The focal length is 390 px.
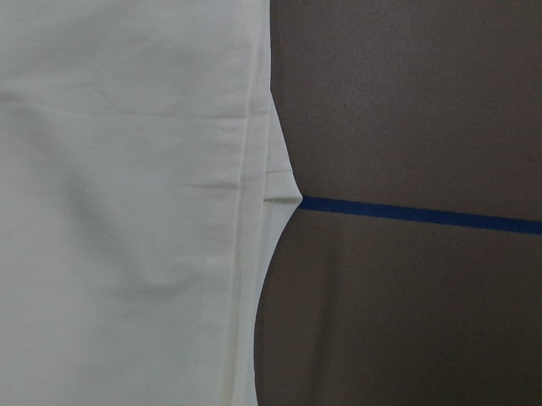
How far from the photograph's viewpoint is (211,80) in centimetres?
29.3

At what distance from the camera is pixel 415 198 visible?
28.9 cm

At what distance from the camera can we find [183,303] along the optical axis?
26.7cm

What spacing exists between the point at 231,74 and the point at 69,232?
0.163 m

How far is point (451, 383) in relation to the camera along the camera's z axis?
270mm

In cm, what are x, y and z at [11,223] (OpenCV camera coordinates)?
(-18.0, 1.5, 26.9)

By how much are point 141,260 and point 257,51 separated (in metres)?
0.178

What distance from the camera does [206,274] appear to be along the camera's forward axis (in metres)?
0.271

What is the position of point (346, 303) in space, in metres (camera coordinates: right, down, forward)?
(0.052, 0.071, 0.275)

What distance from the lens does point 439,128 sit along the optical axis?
0.299m

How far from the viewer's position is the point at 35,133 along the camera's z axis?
0.278 metres

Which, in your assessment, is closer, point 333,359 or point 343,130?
point 333,359

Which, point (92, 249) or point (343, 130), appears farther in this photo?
point (343, 130)

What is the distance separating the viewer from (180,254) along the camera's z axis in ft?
0.893

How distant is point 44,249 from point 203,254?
108 millimetres

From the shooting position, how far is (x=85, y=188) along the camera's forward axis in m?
0.276

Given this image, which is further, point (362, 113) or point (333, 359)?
point (362, 113)

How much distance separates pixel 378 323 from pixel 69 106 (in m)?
0.269

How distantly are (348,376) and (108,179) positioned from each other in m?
0.216

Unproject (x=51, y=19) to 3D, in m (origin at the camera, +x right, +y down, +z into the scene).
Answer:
(-0.168, -0.139, 0.296)

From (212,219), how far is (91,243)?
0.277 feet
